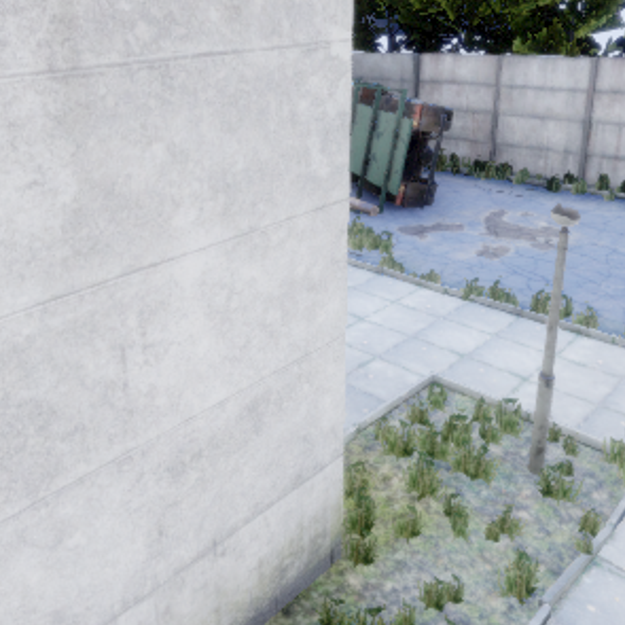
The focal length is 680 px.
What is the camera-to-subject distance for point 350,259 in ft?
50.2

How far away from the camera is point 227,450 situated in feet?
18.9

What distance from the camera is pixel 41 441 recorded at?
426cm

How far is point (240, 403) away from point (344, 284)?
1495 mm

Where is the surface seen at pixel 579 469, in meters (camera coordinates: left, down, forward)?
(-3.17, 1.82, 9.34)

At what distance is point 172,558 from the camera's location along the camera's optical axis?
5612 millimetres

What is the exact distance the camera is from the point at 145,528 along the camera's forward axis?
207 inches

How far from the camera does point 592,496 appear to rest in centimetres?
890

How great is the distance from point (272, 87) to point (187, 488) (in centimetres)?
318

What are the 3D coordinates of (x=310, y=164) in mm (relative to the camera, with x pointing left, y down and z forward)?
(31, -1238, 5517)

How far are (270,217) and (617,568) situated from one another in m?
5.30

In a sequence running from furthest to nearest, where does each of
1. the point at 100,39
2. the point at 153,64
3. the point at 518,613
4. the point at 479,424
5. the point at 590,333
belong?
the point at 590,333, the point at 479,424, the point at 518,613, the point at 153,64, the point at 100,39

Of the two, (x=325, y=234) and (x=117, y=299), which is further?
(x=325, y=234)

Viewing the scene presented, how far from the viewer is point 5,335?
3.82 meters

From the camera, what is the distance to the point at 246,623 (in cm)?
672

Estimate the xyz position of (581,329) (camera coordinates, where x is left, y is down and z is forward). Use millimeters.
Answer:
(-4449, 161, 12575)

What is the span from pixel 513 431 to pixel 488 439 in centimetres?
42

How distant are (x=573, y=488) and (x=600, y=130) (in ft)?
48.5

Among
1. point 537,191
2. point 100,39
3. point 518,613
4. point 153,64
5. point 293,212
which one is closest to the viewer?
point 100,39

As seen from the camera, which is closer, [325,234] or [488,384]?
[325,234]

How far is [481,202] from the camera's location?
19.9 metres

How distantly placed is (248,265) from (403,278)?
957 cm

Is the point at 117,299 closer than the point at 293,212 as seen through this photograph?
Yes
